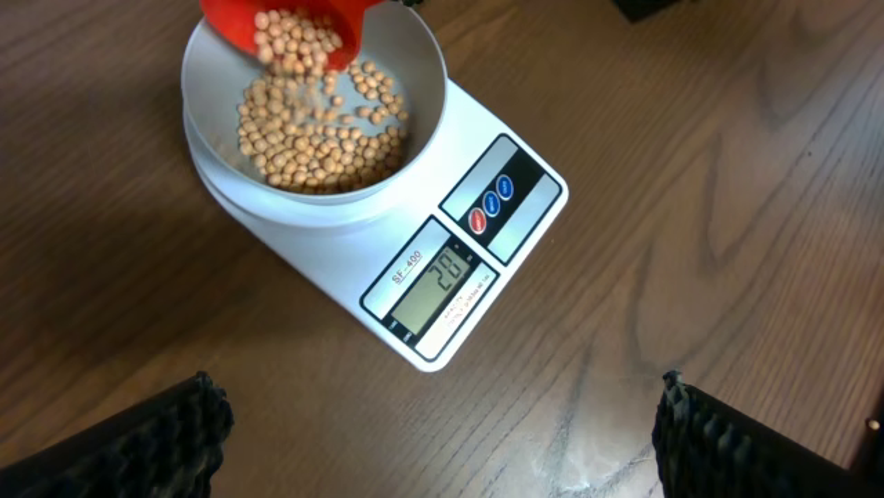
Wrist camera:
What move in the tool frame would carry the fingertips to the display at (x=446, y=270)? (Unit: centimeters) The TCP reaches the display at (x=446, y=270) after a tool-frame translation of 0.1 centimeters to the right, 5.6 centimeters down and 16.2 centimeters forward.
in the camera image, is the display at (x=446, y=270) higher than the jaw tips Yes.
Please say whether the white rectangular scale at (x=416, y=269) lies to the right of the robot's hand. No
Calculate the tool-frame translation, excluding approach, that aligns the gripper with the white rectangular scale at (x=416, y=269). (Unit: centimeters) Shift 1.7 centimeters to the left and 5.3 centimeters down.
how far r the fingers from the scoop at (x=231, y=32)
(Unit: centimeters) approx 19.8 centimeters
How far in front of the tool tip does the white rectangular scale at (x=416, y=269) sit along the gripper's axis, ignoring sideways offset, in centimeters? That'd be 15.8 centimeters.
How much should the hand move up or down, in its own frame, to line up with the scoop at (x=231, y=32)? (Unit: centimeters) The up/down move of the end effector in its own frame that lines it up with the scoop at (x=231, y=32) is 7.2 centimeters up.
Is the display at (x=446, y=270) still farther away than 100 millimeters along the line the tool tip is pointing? Yes
